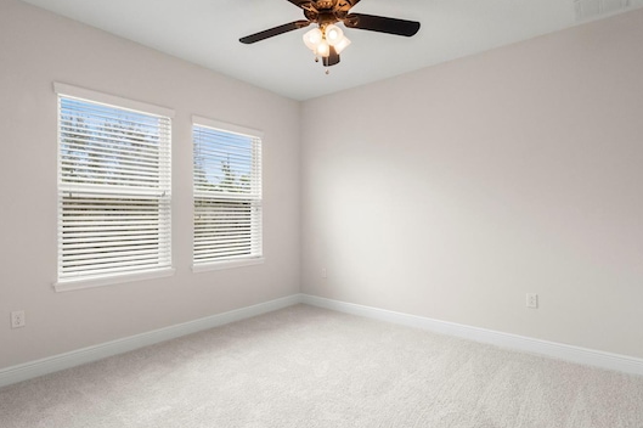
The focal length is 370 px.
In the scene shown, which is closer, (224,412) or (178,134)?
(224,412)

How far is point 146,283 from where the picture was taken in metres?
3.41

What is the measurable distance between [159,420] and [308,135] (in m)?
3.61

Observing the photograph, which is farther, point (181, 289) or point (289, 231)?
point (289, 231)

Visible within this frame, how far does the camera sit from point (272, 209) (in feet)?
15.2

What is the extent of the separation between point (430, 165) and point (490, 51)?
1.17 meters

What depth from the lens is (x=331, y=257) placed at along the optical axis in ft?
15.3

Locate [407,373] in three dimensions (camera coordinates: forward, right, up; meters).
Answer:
(2.78, 0.65, -1.20)

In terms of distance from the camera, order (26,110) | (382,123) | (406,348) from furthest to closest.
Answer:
(382,123), (406,348), (26,110)

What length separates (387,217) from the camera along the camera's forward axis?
163 inches

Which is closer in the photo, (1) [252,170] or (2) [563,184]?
(2) [563,184]

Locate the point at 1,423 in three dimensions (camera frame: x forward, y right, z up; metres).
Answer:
(2.15, -1.83, -1.20)

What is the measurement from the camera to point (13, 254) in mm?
2666

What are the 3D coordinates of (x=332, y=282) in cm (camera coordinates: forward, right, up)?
(466, 14, -87)

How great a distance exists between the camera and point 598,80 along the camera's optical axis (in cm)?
285

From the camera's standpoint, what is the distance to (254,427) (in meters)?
2.10

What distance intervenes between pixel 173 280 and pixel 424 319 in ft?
8.41

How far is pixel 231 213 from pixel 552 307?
326cm

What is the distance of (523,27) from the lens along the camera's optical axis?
9.74 ft

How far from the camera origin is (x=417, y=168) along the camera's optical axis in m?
3.89

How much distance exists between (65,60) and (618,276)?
4.58 metres

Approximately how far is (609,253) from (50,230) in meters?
4.28

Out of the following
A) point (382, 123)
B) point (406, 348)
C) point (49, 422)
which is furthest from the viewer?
point (382, 123)
